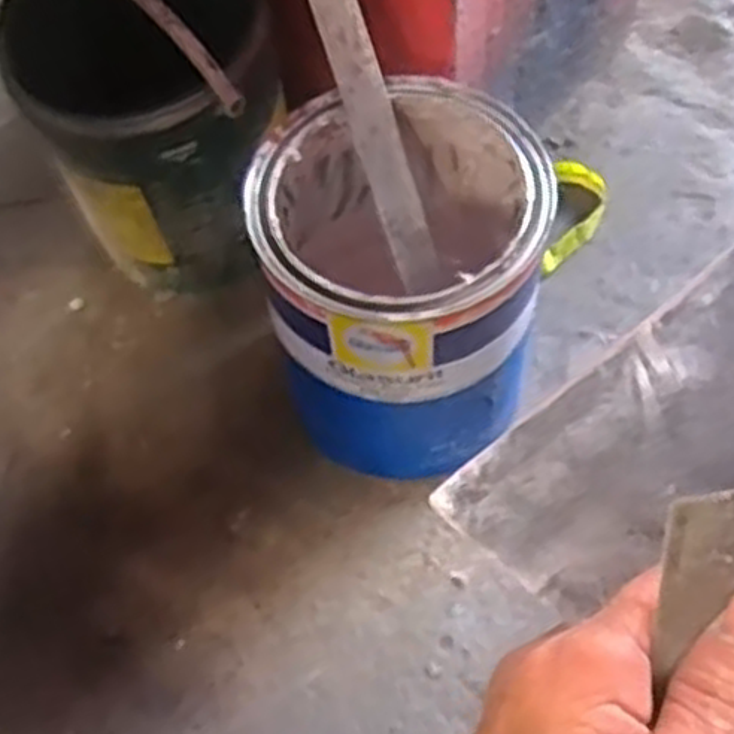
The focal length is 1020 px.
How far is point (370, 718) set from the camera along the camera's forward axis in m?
0.621

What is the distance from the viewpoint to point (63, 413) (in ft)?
2.425

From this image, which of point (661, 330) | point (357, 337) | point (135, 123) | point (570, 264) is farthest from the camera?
point (570, 264)

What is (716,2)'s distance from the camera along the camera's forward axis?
0.925 m

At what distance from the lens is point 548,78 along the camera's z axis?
0.772 metres

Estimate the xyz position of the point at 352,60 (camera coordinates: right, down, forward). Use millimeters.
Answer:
(-8, -173, 577)

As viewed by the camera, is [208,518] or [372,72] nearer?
[372,72]

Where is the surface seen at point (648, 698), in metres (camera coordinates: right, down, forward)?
(0.063, 0.074, 0.226)

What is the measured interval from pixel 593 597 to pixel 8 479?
1.846 feet

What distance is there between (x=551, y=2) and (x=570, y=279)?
0.196 meters

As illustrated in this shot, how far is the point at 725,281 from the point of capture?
0.270 meters

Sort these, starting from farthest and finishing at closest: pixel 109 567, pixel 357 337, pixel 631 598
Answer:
pixel 109 567
pixel 357 337
pixel 631 598

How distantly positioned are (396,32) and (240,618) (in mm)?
387

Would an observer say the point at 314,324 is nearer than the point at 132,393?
Yes

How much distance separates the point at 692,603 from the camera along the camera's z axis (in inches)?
9.15

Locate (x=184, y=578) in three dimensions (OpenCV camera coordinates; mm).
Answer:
(-122, 141, 673)

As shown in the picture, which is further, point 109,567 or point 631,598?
point 109,567

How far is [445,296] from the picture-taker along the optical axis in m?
0.515

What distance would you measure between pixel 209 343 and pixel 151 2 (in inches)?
10.83

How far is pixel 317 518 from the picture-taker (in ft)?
2.294

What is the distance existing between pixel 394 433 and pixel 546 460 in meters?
0.435

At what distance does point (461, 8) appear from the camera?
603mm

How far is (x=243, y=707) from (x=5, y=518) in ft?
0.726
